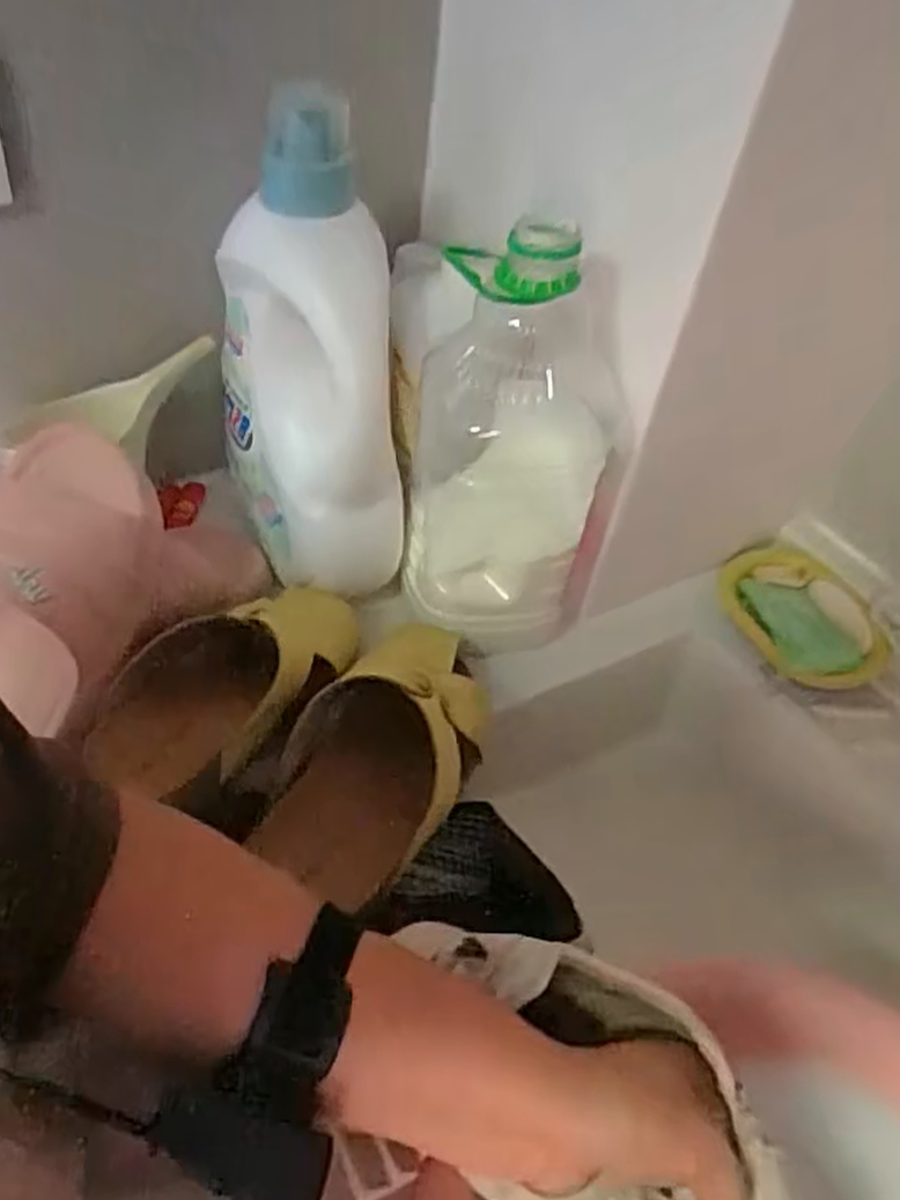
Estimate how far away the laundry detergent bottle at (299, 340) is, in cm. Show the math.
Opposite edges: (292, 81), (325, 590)
True span ≈ 34.0 cm
Apparent span = √((325 − 292)² + (590 − 81)²) = 510 px
Focal length ≈ 880 px
Depth = focal length × true span ÷ apparent span = 880 × 34.0 ÷ 510 = 58.7 cm
